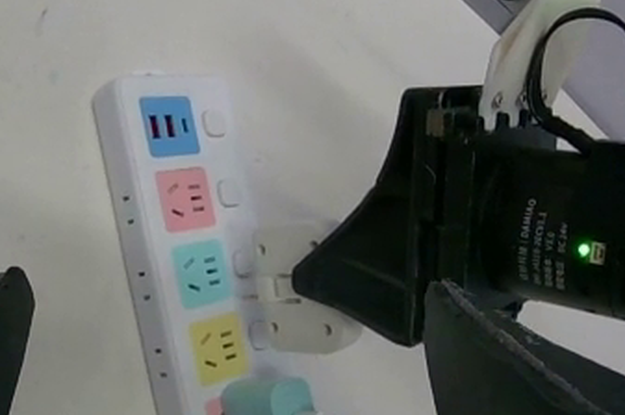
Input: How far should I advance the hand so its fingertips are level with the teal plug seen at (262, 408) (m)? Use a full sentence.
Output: Along the gripper's pointing direction, the teal plug seen at (262, 408) lies ahead of the fingertips by 0.073 m.
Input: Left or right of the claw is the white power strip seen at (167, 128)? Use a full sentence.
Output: With respect to the fingers, the white power strip seen at (167, 128) is located on the left.
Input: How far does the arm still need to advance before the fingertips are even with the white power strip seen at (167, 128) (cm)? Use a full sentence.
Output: Only counting the approach direction, the white power strip seen at (167, 128) is forward of the fingertip plane by 20.9 cm.
